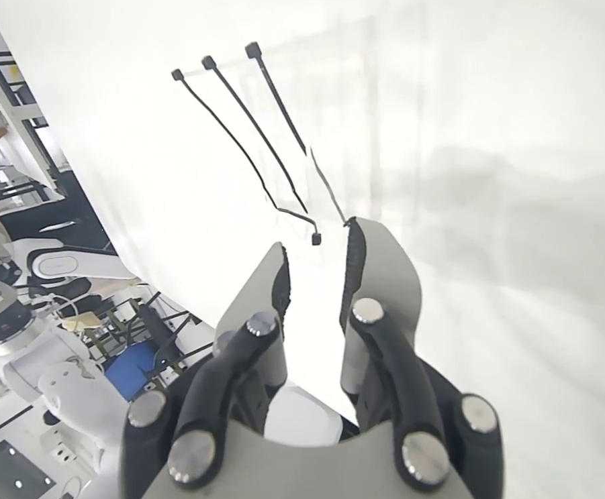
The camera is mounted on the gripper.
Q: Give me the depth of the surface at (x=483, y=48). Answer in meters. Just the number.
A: 0.101
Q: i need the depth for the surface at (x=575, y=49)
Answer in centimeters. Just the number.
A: 8.6
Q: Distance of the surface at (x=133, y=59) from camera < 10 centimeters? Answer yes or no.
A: no
